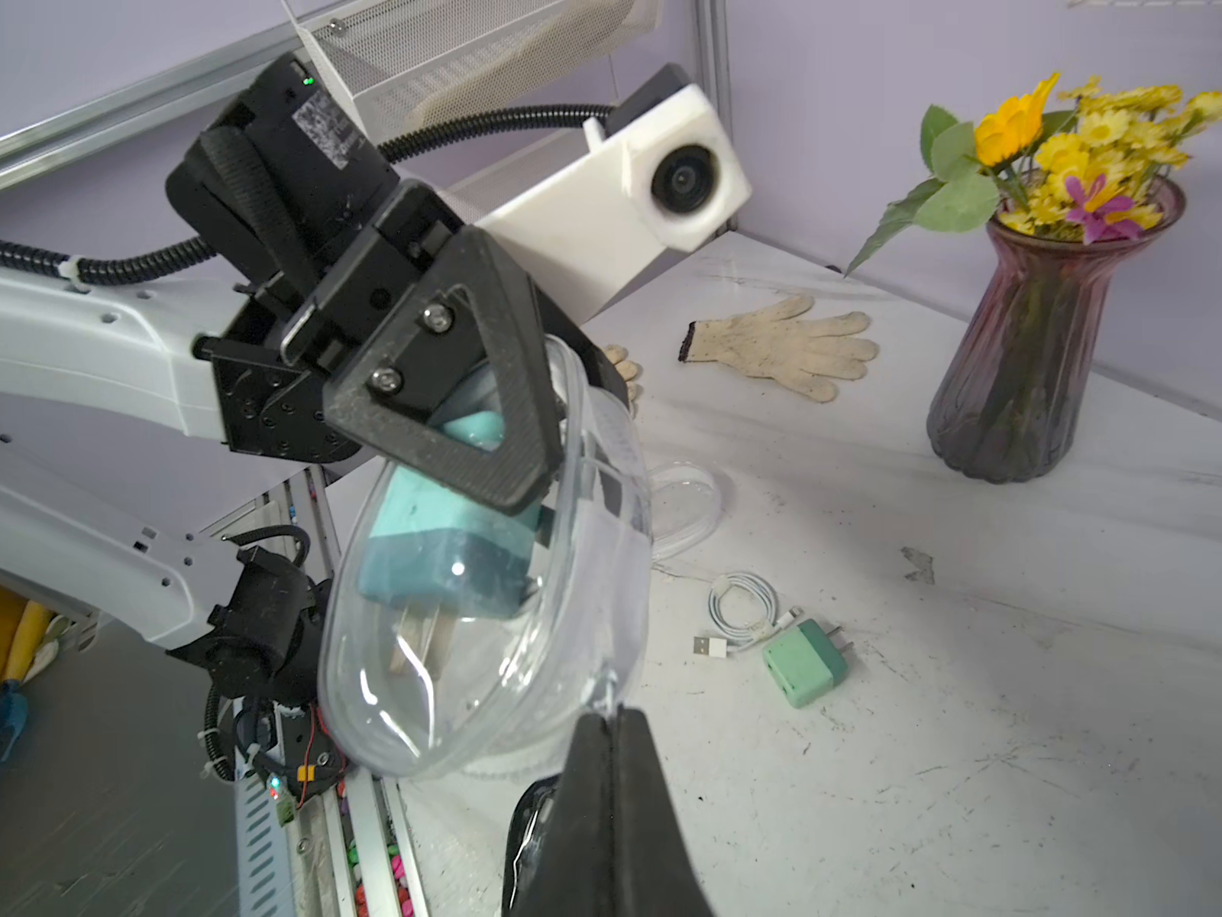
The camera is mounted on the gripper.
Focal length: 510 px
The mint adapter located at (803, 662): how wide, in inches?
roughly 2.0 in
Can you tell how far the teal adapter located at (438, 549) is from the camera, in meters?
roughly 0.117 m
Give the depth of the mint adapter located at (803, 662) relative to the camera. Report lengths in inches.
roughly 14.5 in
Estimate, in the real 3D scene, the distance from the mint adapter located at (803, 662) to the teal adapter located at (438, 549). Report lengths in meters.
roughly 0.332 m
